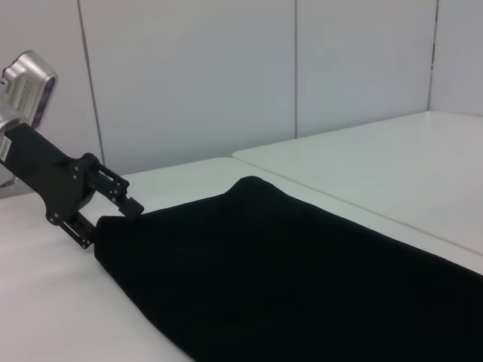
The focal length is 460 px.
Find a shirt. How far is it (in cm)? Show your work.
Position in the image: (302, 280)
Edges: (105, 269), (466, 269)
Size in pixels = 466 - 105 = 361 px
Physical size ~ 34.6 cm
Depth = focal length * physical size / size in pixels = 460 * 34.6 / 361 = 44.1 cm
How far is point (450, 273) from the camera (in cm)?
42.4
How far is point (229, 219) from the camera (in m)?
0.559
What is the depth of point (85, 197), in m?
0.476
